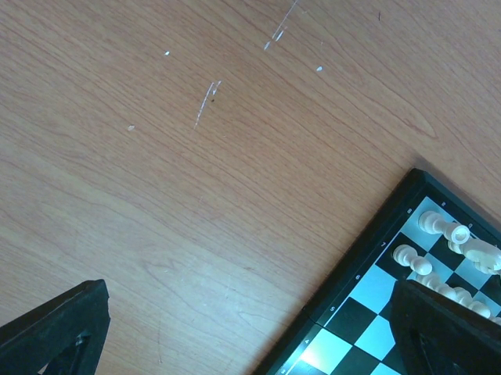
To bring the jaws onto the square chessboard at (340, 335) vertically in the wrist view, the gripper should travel 13.7 centimeters down.
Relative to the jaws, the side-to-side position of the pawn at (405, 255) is 11.6 centimeters to the right.
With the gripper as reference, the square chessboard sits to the right.
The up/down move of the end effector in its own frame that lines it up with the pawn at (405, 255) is 6.9 centimeters down.
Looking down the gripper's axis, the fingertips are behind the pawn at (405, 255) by 11.3 centimeters.
